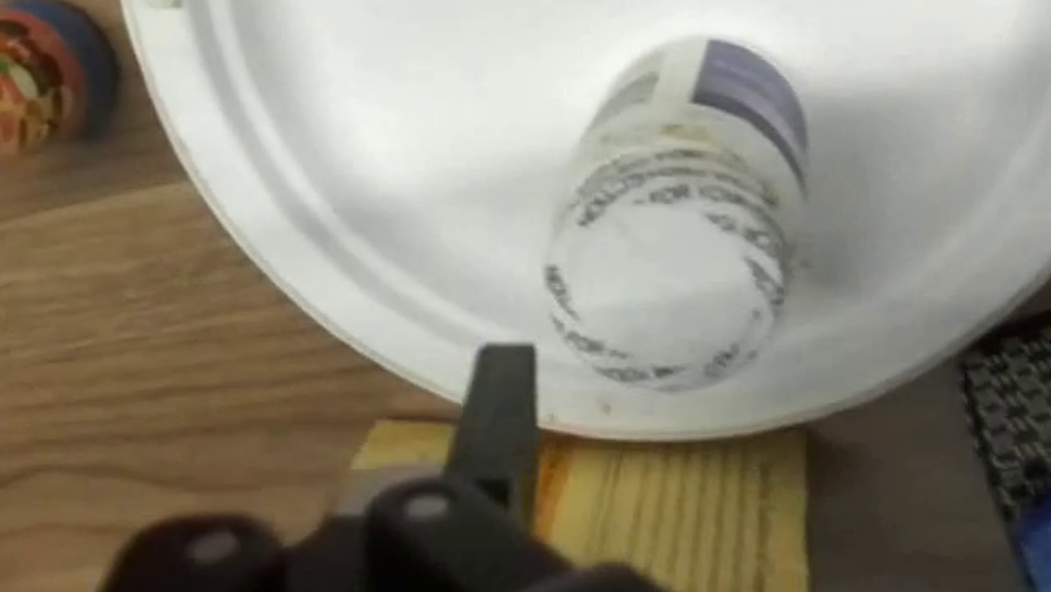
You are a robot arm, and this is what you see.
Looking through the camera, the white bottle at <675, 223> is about 190 mm away.
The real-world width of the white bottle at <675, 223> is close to 37 mm.
